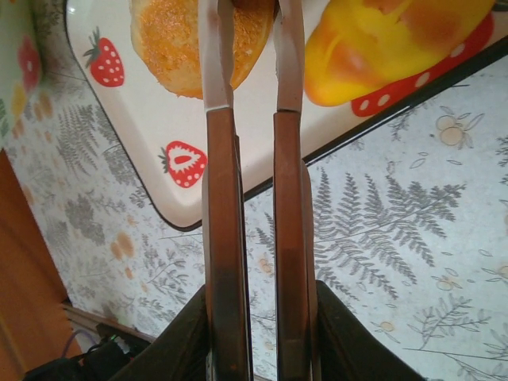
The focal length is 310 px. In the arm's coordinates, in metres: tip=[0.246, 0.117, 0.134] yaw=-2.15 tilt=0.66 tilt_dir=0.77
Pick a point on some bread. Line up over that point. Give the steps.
Bread: at (171, 40)
Spot straight below the gripper: (383, 189)
Gap right in the picture ~ -0.066 m
Gap up in the picture ~ 0.081 m
Picture right, in the arm's axes = (cos(yaw), sin(yaw)) = (cos(-2.15), sin(-2.15)) = (-0.547, -0.837)
Picture up, in the arm's axes = (-sin(yaw), cos(yaw)) = (0.837, -0.547)
Move = gap right * picture right + gap up * picture up = -0.066 * (-0.547, -0.837) + 0.081 * (0.837, -0.547) = (0.104, 0.011) m
Target = tip + move = (0.246, 0.117) + (0.104, 0.011) = (0.350, 0.128) m
Length of the move = sqrt(0.104**2 + 0.011**2) = 0.105 m
Lined up to begin with (within 0.02 m)? 0.105 >= 0.02, so no
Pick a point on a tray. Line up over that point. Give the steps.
Tray: at (159, 190)
Spot straight below the gripper: (383, 189)
Gap right in the picture ~ -0.218 m
Gap up in the picture ~ -0.040 m
Picture right, in the arm's axes = (cos(yaw), sin(yaw)) = (cos(-2.15), sin(-2.15)) = (-0.547, -0.837)
Picture up, in the arm's axes = (-sin(yaw), cos(yaw)) = (0.837, -0.547)
Move = gap right * picture right + gap up * picture up = -0.218 * (-0.547, -0.837) + (-0.040) * (0.837, -0.547) = (0.086, 0.204) m
Target = tip + move = (0.246, 0.117) + (0.086, 0.204) = (0.332, 0.321) m
Length of the move = sqrt(0.086**2 + 0.204**2) = 0.221 m
Lined up to begin with (within 0.02 m)? 0.221 >= 0.02, so no
